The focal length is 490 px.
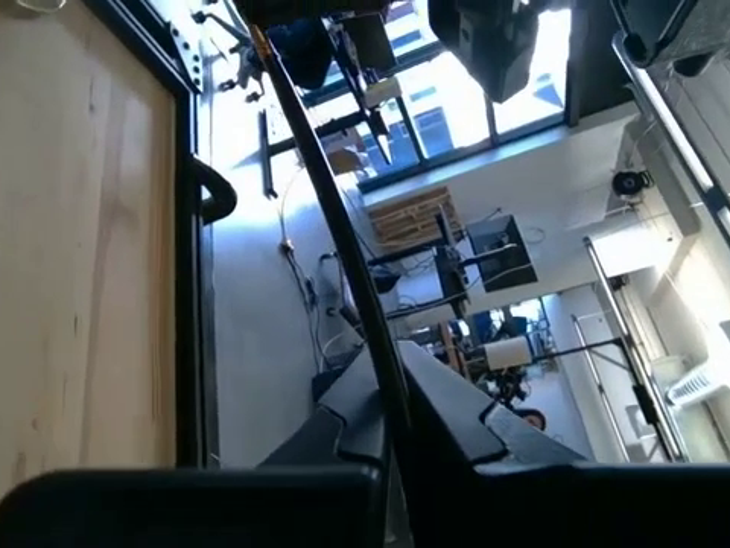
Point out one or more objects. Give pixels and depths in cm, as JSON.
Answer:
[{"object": "dark handle", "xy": [379, 343], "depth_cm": 8.1}]

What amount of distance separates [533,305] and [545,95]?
209.3 centimetres

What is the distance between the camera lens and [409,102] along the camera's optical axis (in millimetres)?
4796

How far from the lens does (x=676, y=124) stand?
271.9 cm

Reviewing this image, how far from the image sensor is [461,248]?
12.201 ft

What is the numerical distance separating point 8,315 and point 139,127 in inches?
9.85

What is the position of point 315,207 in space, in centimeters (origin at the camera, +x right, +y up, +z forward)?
(-39.9, 53.5, 398.1)

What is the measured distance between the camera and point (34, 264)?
31.3 cm

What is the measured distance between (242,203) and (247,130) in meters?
0.619

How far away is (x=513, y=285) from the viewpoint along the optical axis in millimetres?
3389

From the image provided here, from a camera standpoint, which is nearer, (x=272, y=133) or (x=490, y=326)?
(x=272, y=133)

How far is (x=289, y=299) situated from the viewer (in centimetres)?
297.3

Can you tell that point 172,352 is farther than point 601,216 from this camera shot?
No

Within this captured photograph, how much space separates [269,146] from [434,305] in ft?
5.008

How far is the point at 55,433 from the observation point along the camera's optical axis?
0.962ft

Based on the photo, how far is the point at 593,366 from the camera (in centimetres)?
445.9

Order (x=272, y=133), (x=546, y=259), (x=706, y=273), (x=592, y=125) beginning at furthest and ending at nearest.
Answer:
(x=546, y=259), (x=592, y=125), (x=706, y=273), (x=272, y=133)

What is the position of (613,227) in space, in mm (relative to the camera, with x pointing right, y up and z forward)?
(2636, 492, 5272)
